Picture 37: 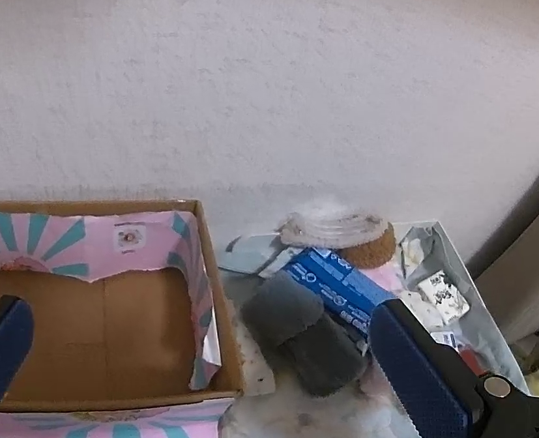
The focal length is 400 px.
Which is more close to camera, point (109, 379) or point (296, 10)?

point (296, 10)

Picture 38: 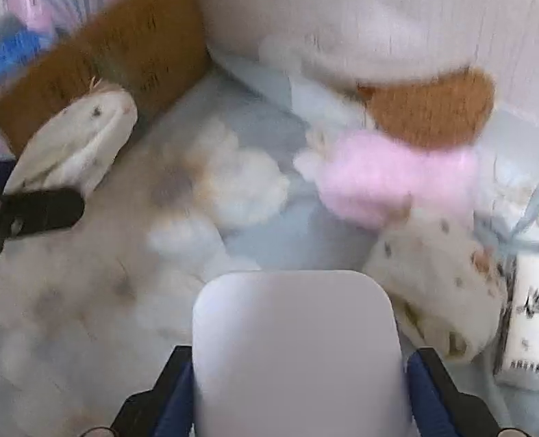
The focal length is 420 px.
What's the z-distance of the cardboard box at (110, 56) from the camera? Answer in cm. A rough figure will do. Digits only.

28

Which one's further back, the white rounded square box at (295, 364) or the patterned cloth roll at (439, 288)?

patterned cloth roll

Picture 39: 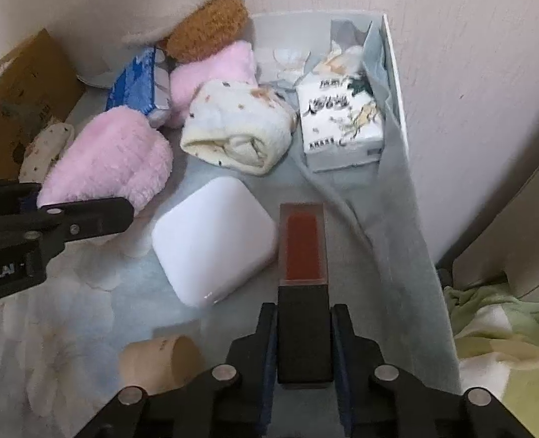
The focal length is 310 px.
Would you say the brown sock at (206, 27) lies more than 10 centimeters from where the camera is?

yes

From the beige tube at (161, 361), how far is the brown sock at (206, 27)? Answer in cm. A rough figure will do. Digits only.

22

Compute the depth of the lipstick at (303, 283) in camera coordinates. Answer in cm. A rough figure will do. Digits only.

12

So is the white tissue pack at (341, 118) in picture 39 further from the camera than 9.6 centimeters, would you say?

yes

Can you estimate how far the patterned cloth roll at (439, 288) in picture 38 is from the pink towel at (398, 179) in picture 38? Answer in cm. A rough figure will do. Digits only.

7

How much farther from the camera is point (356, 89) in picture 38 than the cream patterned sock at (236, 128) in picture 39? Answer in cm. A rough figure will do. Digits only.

9

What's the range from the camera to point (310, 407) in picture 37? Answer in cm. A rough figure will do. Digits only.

40

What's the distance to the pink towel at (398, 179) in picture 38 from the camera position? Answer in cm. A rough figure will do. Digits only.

23

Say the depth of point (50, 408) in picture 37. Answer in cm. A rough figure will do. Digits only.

25

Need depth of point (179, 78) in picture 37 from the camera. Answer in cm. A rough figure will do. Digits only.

28

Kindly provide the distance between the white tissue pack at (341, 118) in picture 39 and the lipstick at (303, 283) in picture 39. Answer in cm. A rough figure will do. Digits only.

10

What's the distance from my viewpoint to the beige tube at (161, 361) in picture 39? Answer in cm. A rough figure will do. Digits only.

12

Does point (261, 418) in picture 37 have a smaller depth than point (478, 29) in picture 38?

no

